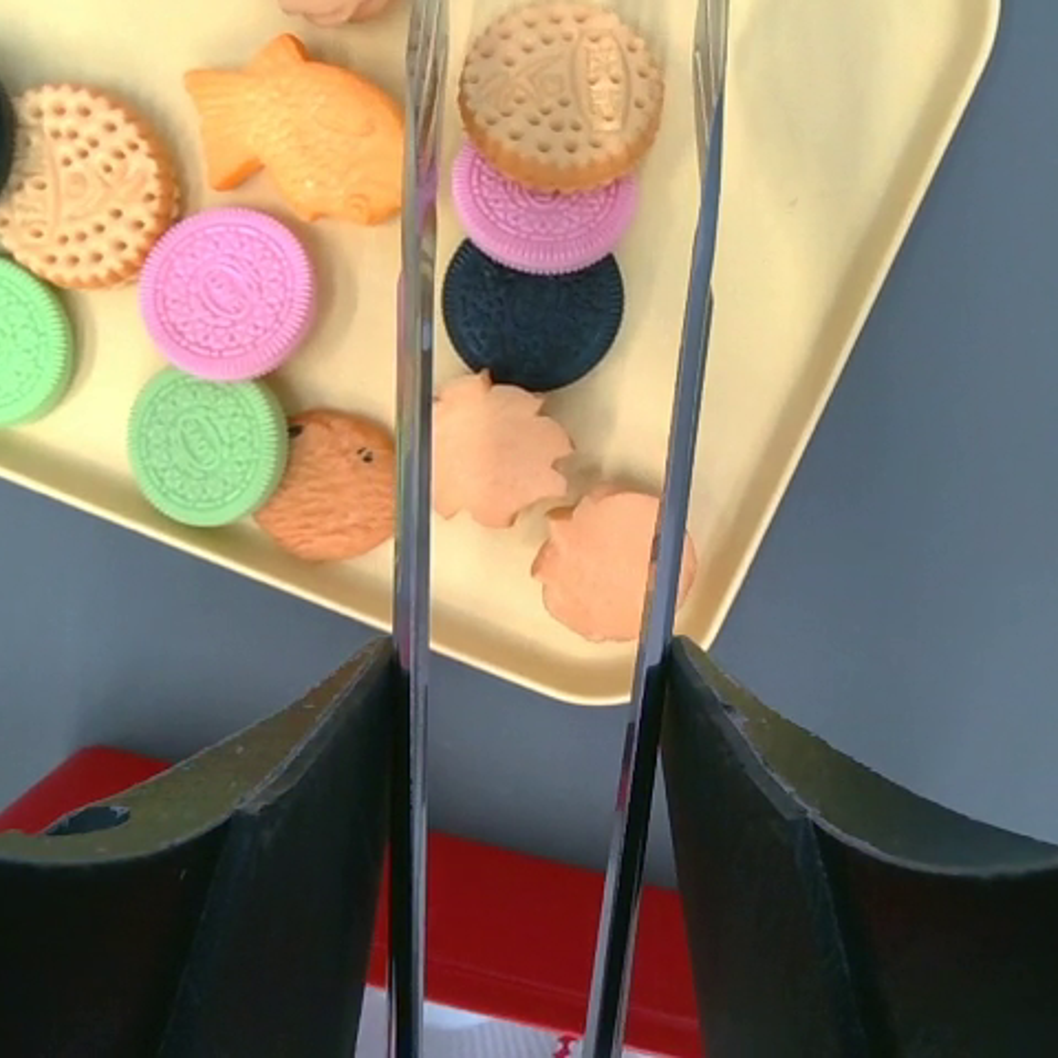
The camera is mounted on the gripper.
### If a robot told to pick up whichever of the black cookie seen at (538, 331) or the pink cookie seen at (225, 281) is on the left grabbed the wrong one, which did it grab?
the black cookie

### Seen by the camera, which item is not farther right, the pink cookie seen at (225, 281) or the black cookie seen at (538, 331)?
the pink cookie

